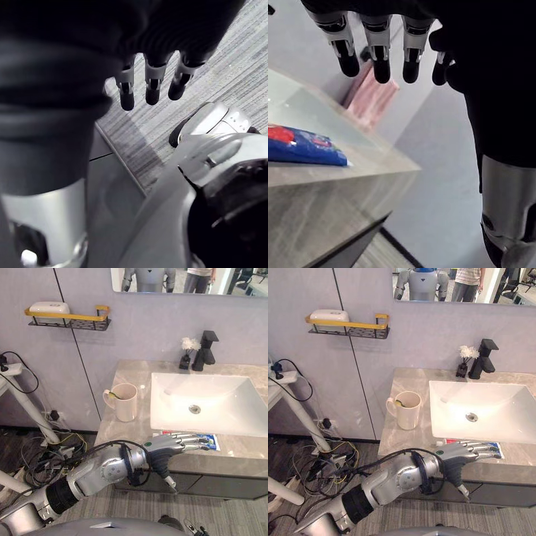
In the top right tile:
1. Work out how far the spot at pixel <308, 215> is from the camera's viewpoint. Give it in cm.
17
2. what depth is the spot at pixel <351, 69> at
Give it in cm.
16
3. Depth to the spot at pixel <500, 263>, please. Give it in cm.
10
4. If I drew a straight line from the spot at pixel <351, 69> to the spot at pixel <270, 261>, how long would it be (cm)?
16
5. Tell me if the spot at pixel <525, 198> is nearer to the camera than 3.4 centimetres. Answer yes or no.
No.
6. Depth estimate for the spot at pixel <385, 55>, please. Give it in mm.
168
